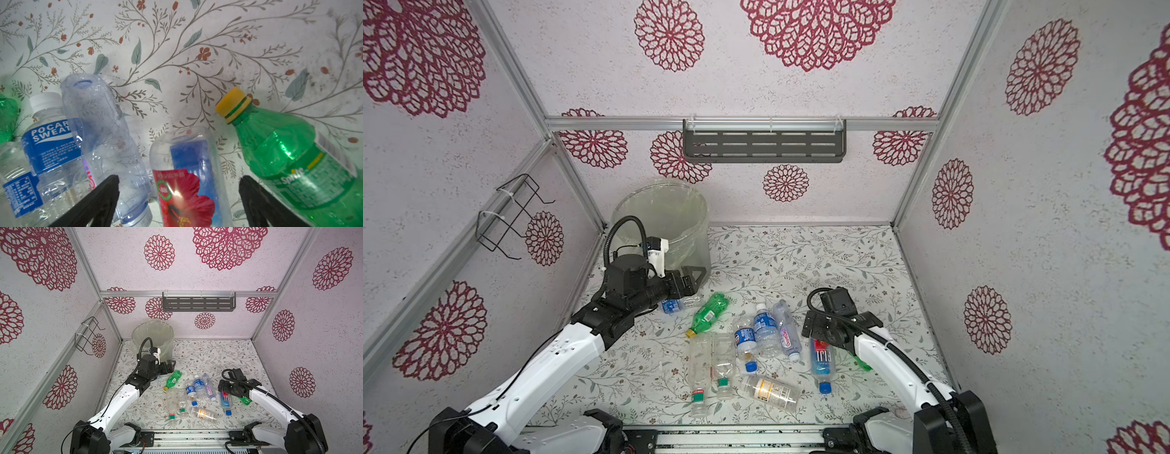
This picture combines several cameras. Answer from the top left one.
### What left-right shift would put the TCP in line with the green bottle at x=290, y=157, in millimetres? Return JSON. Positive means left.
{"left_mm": -81}

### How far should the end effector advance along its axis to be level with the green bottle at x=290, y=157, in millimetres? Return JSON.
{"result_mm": 8}

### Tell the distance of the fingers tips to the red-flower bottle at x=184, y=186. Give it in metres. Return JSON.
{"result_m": 0.011}

